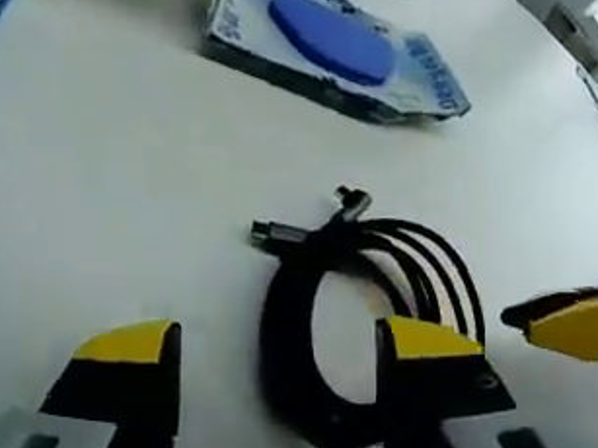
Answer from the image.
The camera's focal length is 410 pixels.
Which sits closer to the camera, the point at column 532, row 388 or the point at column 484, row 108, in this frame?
The point at column 532, row 388
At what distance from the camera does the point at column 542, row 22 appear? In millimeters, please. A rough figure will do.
1274 mm
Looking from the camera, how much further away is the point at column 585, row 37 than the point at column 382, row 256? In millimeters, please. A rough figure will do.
1506 mm
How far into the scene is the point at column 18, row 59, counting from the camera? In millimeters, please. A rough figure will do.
145 mm
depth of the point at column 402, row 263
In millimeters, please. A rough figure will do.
204 mm
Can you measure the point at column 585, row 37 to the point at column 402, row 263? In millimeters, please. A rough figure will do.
2396 mm
